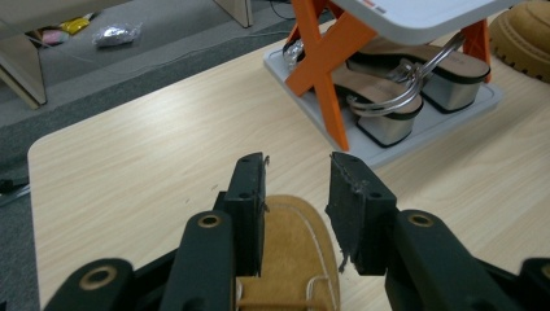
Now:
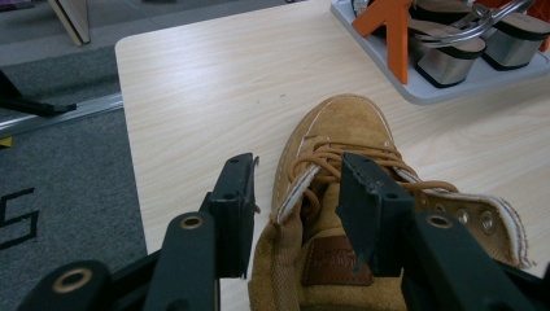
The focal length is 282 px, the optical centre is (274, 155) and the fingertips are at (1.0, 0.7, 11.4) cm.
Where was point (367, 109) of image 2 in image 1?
[294, 222]
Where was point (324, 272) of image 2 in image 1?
out of view
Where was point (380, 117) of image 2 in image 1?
[309, 228]
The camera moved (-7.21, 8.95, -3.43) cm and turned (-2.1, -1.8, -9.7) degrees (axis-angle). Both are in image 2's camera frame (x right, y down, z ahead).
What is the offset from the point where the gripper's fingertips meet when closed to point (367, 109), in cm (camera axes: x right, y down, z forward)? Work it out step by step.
Same point in image 1: (294, 222)
Lens distortion: small
Without the rotation = (294, 222) rotated by (2.1, 1.8, 9.7) degrees = (292, 214)
Disparity in y = 214 - 109 = 105 px
Pixels from centre = 214 - 155 = 59 px
Depth = (focal length · move down - pixels from centre · move ahead) / disparity = (282 · 8.95 - 59 · (-3.43)) / 105 = (2523.9 - (-202.37)) / 105 = 2726.27 / 105 = 26.0 cm
Right of the camera = (x - centre x) · depth / focal length = (367 - 274) · 26.0 / 282 = 8.6 cm
Down from the camera = (y - centre y) · depth / focal length = (109 - 155) · 26.0 / 282 = -4.2 cm
Offset = (right, down, depth) - fingertips = (8.6, -4.2, 26.0) - (1.0, 0.7, 11.4) = (7.6, -4.9, 14.6) cm
Would the fingertips close on that exact spot? no
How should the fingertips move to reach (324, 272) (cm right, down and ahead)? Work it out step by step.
Same point in image 1: out of view, so can't triangulate
Depth by eye ≈ 15.3 cm
Right of the camera = (x - centre x) · depth / focal length = (324 - 274) · 15.3 / 282 = 2.7 cm
Down from the camera = (y - centre y) · depth / focal length = (272 - 155) · 15.3 / 282 = 6.3 cm
Offset = (right, down, depth) - fingertips = (2.7, 6.3, 15.3) - (1.0, 0.7, 11.4) = (1.7, 5.6, 3.9) cm
Would the fingertips close on that exact spot? no
